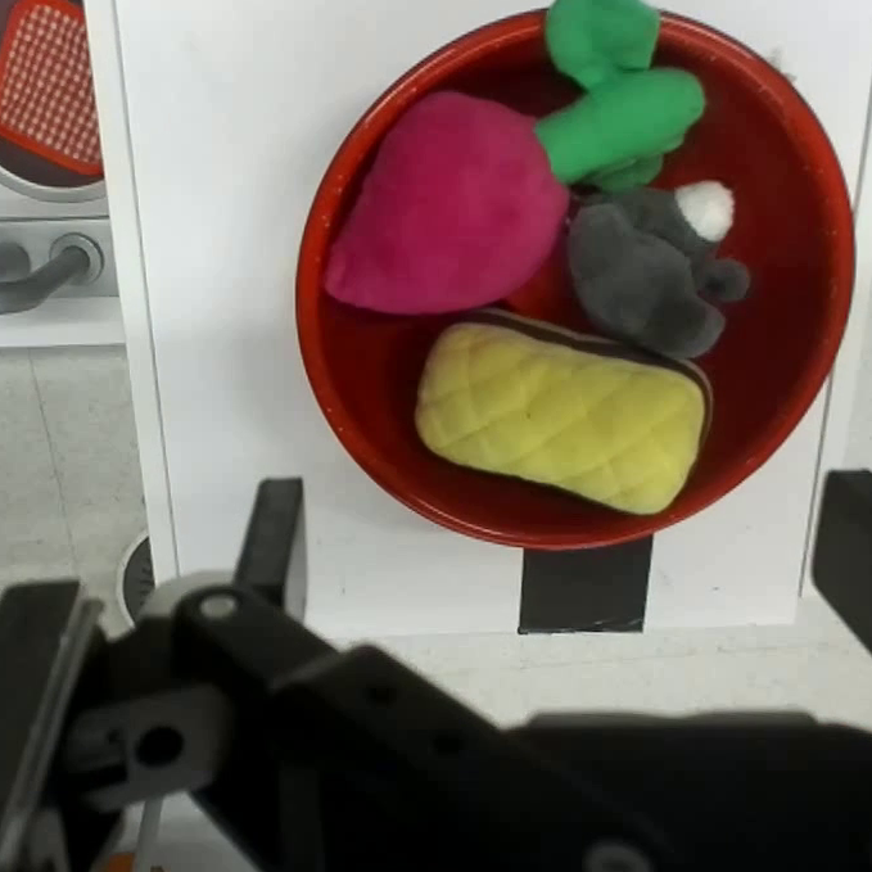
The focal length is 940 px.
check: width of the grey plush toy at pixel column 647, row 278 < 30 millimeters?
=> nope
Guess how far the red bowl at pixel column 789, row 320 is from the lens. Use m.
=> ~0.282 meters
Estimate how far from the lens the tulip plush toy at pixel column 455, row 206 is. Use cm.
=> ~25.4 centimeters
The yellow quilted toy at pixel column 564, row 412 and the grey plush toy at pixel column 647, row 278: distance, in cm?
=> ~4.5 centimeters
